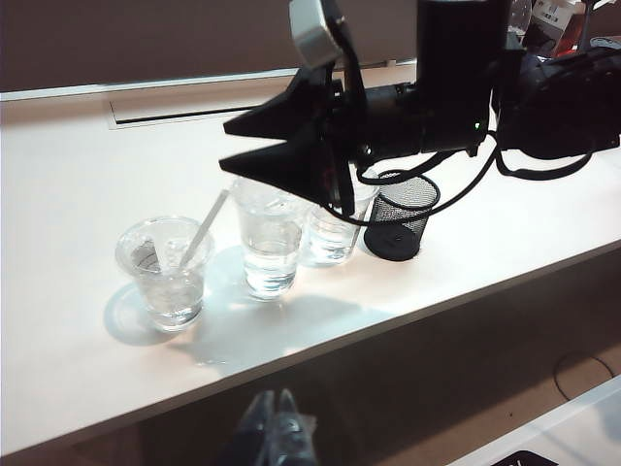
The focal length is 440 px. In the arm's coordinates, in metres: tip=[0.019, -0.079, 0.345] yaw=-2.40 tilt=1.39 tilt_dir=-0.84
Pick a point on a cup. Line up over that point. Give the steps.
Cup: pixel (166, 273)
Where the gripper would land: below the image
Gap right in the image ≈ -0.126 m
Gap up in the image ≈ 0.258 m
Image right, in the arm's axes = (cos(yaw), sin(yaw)) = (cos(-2.40), sin(-2.40)) = (-0.737, -0.675)
Image up, in the arm's axes = (-sin(yaw), cos(yaw)) = (0.675, -0.737)
Move = gap right × image right + gap up × image up = -0.126 × (-0.737, -0.675) + 0.258 × (0.675, -0.737) = (0.267, -0.105) m
Goal = tip + move = (0.019, -0.079) + (0.267, -0.105) = (0.286, -0.184) m
Length of the move = √(0.267² + (-0.105)²) = 0.287 m
Lined up already (within 0.02 m)? 0.287 ≥ 0.02, so no
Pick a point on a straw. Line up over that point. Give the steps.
Straw: pixel (201, 232)
Where the gripper would land: below the image
Gap right in the image ≈ -0.100 m
Gap up in the image ≈ 0.302 m
Image right, in the arm's axes = (cos(yaw), sin(yaw)) = (cos(-2.40), sin(-2.40)) = (-0.737, -0.675)
Image up, in the arm's axes = (-sin(yaw), cos(yaw)) = (0.675, -0.737)
Move = gap right × image right + gap up × image up = -0.100 × (-0.737, -0.675) + 0.302 × (0.675, -0.737) = (0.278, -0.155) m
Goal = tip + move = (0.019, -0.079) + (0.278, -0.155) = (0.297, -0.234) m
Length of the move = √(0.278² + (-0.155)²) = 0.318 m
Lined up already (within 0.02 m)? 0.318 ≥ 0.02, so no
